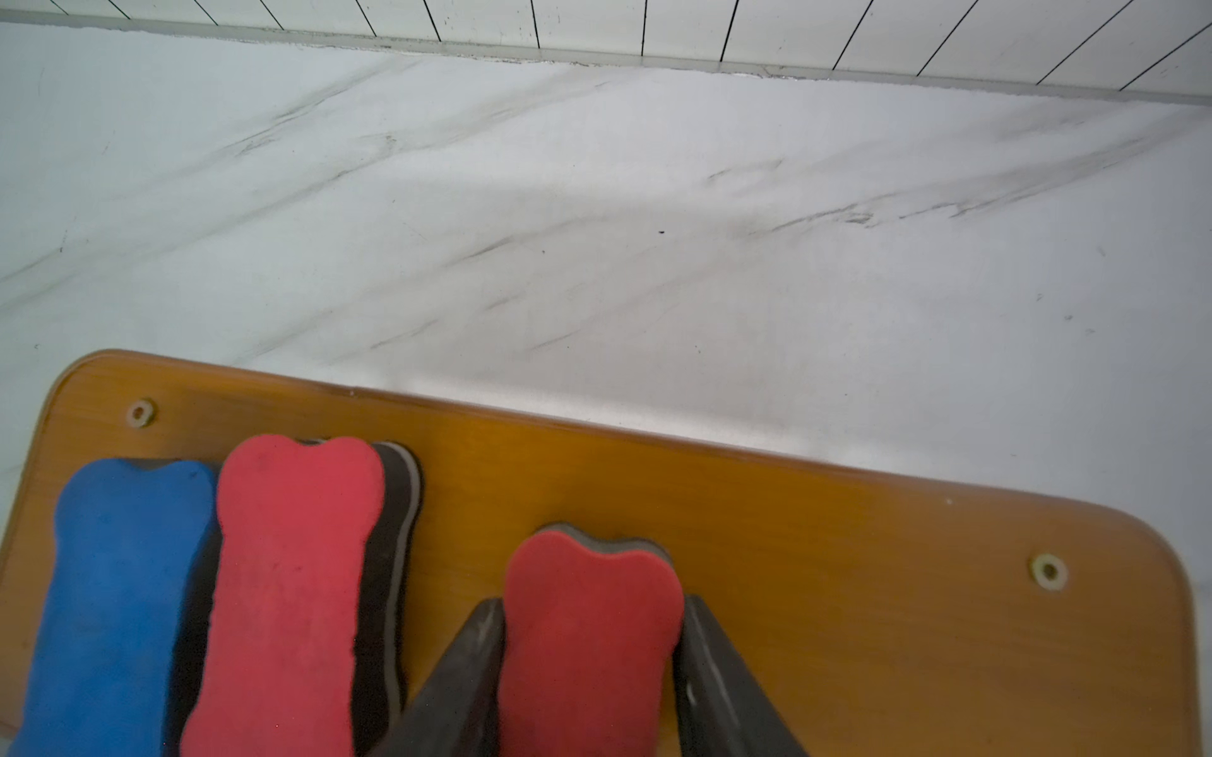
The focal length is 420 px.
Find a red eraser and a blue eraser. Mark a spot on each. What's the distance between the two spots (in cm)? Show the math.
Red eraser: at (629, 605), depth ≈ 7.5 cm
Blue eraser: at (115, 671), depth ≈ 8.6 cm
Difference across the image ≈ 10.5 cm
Depth difference = 8.6 - 7.5 = 1.1 cm
Distance = sqrt(difference across the image^2 + depth difference^2) = sqrt(10.5^2 + 1.1^2) = 10.6 cm
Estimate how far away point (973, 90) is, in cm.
29.0
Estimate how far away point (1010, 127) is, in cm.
28.1
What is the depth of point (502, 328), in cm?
27.2
